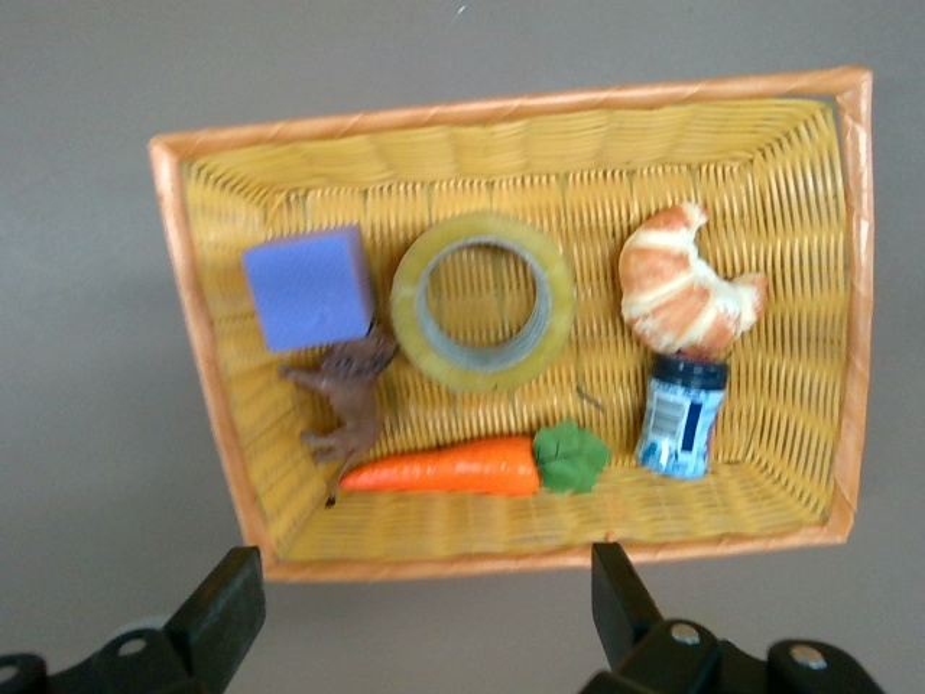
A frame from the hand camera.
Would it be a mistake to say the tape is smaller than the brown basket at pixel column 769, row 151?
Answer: no
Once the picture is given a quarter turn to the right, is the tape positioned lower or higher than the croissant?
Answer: higher
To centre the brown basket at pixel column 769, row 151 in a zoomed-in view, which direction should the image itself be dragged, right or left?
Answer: left
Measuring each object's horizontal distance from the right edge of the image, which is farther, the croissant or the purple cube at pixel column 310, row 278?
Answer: the purple cube
